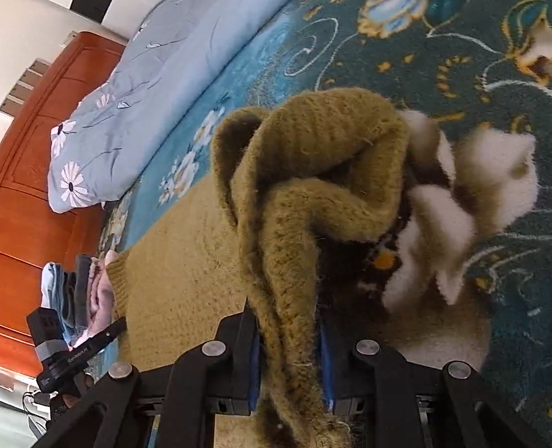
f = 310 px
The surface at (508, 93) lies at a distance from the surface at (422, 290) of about 0.103 m.
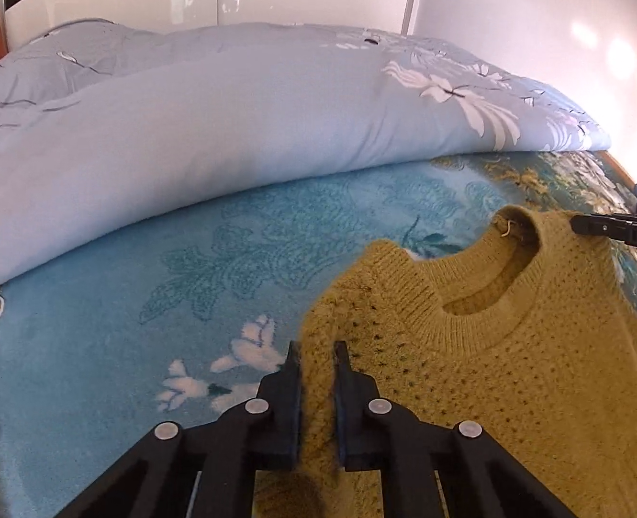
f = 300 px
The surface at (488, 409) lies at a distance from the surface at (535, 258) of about 0.131 m.
